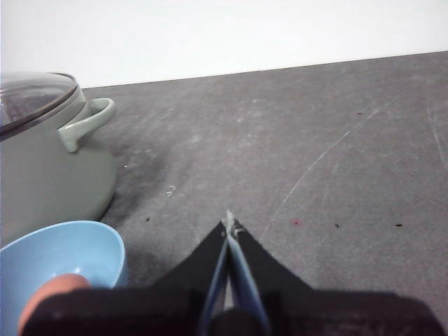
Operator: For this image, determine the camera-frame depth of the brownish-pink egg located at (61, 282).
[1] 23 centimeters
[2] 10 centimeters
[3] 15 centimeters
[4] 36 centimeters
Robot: 1
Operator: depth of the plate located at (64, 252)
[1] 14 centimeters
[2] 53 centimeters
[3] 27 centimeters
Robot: 3
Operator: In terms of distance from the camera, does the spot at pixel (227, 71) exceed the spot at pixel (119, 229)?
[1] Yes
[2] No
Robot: 1
